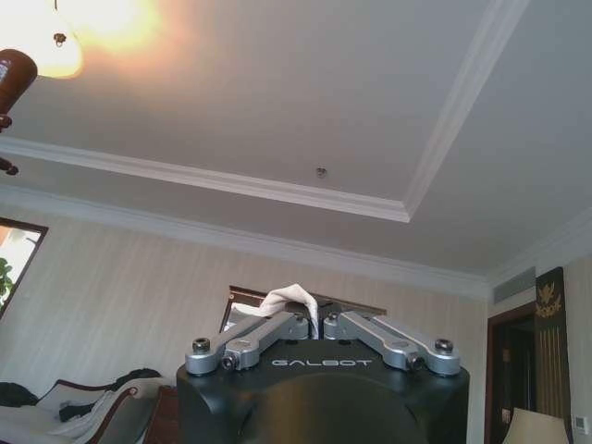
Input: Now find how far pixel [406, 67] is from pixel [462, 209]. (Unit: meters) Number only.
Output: 1.25
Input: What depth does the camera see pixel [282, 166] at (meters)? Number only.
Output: 2.78
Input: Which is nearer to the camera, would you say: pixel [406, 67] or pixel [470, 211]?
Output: pixel [406, 67]
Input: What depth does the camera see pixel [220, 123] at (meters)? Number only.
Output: 2.45
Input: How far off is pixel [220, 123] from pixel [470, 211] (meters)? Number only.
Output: 1.83
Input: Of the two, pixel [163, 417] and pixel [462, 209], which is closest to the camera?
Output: pixel [462, 209]
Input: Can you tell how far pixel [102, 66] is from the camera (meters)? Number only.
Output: 2.18
